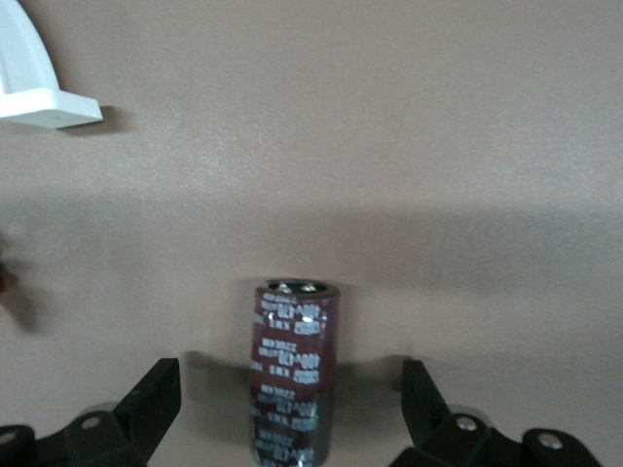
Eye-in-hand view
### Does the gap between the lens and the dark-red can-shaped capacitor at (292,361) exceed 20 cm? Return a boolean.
false

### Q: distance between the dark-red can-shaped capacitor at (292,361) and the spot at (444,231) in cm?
around 7.3 cm

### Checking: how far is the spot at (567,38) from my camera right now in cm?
around 13.2 cm

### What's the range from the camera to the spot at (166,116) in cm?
around 14.5 cm

